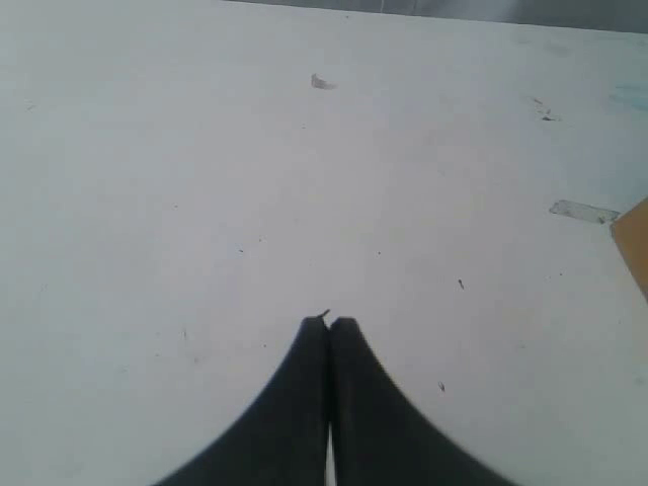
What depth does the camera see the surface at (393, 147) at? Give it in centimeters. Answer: The depth is 42.1 cm.
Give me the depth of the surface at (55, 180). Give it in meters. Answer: Somewhere near 0.349 m.
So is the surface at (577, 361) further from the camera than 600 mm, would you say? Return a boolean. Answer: false
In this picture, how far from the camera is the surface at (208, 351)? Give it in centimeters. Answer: 25.7 cm.
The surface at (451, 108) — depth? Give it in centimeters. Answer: It's about 48.0 cm away.
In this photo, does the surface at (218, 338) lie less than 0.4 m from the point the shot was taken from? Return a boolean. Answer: true
